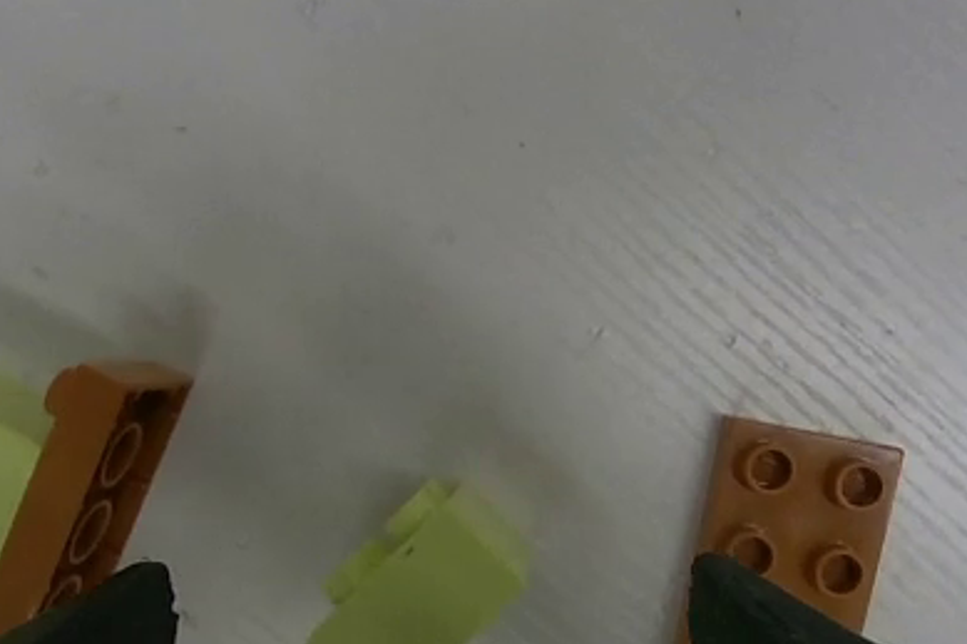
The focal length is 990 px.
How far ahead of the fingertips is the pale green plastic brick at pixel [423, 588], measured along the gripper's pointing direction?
Looks like 0.006 metres.
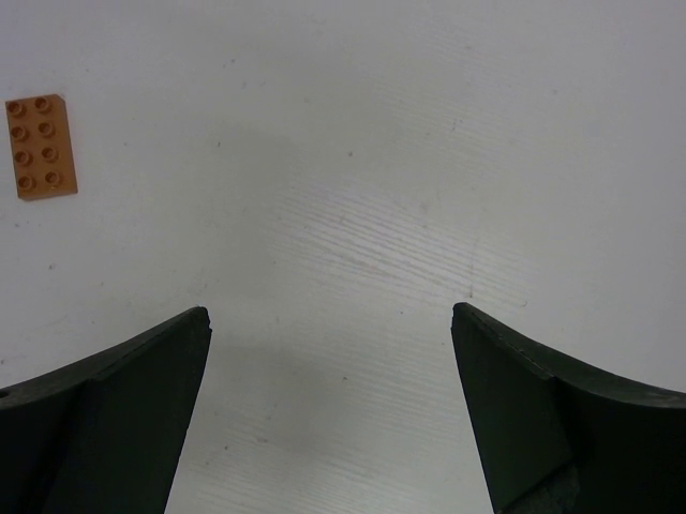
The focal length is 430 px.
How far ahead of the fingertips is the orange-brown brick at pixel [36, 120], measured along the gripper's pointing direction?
Looks like 0.156 metres.
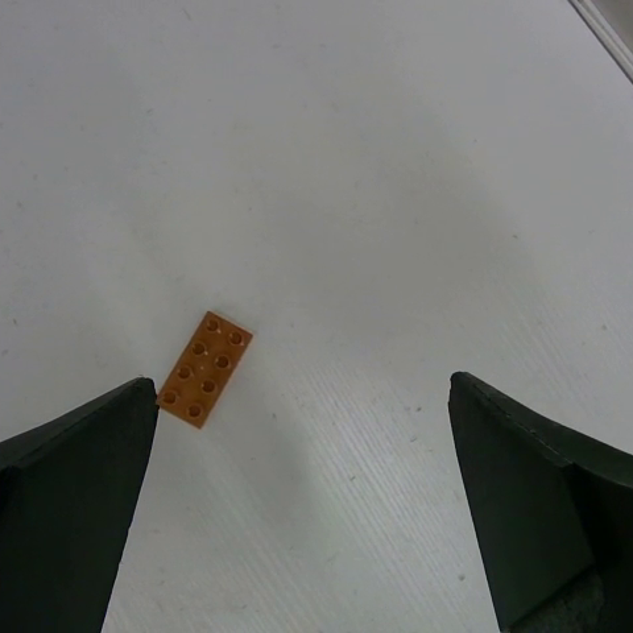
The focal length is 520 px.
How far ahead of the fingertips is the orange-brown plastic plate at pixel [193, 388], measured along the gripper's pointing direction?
Looks like 0.084 metres.
